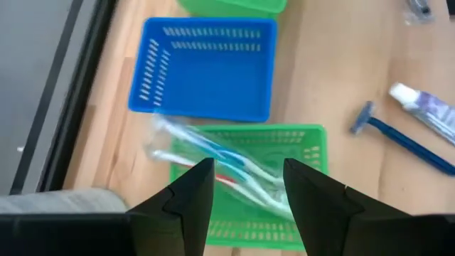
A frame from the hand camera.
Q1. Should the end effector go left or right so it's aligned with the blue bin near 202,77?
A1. left

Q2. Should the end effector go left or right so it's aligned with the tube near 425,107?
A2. right

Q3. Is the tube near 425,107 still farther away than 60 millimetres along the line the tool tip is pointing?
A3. yes

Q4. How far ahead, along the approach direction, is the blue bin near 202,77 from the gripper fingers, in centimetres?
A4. approximately 21.0 centimetres

